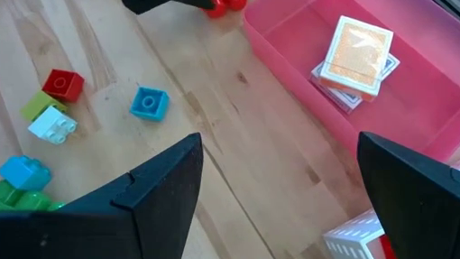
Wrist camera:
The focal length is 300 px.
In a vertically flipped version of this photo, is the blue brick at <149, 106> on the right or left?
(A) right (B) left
(B) left
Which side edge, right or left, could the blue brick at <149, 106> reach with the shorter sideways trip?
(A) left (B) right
(A) left
